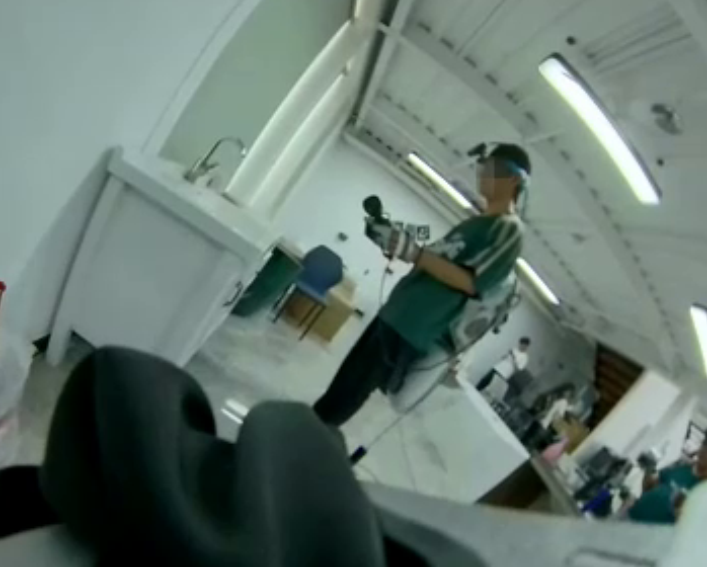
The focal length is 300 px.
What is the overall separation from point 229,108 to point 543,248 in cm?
526.7

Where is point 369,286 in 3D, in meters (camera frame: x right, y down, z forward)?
(0.294, 0.052, 5.632)

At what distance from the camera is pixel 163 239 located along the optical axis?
2.508 feet

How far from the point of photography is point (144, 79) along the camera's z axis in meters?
0.64

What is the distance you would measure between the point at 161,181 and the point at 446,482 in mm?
3037

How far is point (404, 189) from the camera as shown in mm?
5397

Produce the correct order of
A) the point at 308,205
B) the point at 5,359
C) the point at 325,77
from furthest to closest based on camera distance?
the point at 308,205, the point at 325,77, the point at 5,359

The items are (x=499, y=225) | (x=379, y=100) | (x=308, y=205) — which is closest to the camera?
(x=499, y=225)

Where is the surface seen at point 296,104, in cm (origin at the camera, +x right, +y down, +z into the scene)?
(-41.5, -156.6, 249.7)

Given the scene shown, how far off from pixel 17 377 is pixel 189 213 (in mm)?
609

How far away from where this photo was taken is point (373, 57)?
329.6 centimetres

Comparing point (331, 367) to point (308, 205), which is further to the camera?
point (308, 205)

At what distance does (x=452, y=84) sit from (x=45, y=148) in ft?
12.09

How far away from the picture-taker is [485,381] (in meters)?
6.08

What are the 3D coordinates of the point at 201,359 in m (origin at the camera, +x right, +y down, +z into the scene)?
(-0.841, 0.422, 1.530)

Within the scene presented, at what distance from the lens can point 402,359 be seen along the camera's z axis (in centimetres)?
130.2

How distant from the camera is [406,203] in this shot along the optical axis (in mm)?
5448

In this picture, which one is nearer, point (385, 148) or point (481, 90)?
point (481, 90)

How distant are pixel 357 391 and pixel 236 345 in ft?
3.40

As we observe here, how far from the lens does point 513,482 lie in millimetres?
1738

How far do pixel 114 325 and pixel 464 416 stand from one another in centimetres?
316.7

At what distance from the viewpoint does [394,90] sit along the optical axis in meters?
3.92
